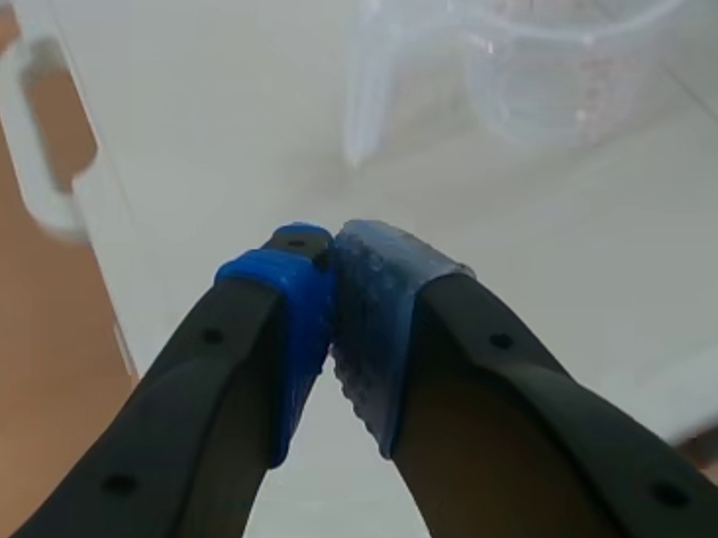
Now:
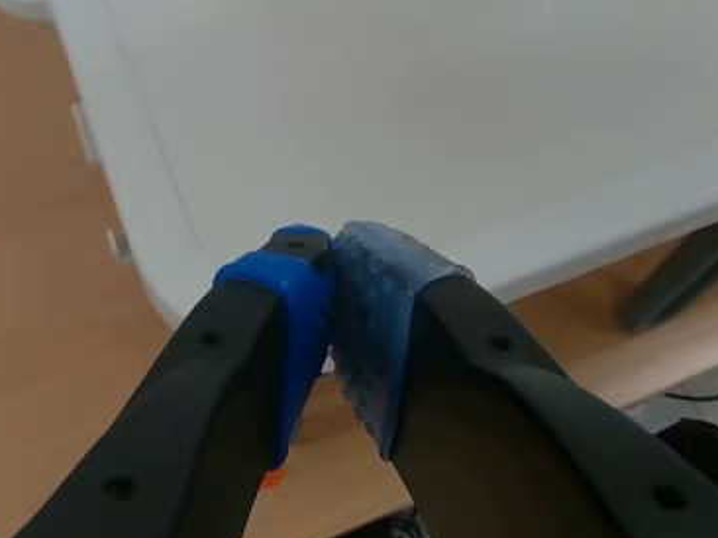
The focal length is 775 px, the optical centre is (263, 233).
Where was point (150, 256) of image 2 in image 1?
hidden
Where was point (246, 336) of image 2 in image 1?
on the gripper
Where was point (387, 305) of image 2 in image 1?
on the gripper
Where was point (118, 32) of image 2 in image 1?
[150, 261]
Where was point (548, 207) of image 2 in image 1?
hidden
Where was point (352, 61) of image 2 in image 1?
hidden
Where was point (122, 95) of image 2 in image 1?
[156, 326]
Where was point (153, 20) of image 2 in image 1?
[181, 246]
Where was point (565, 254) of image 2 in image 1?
hidden
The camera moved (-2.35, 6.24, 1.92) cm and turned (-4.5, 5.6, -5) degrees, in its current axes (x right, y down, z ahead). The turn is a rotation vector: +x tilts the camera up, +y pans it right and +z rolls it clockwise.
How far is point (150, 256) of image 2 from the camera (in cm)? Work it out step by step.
Match in image 1: hidden, so can't triangulate
Depth ~ 27.0 cm
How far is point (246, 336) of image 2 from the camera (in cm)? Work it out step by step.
Match in image 1: it moves with the camera, so can't triangulate
Depth ~ 9.3 cm
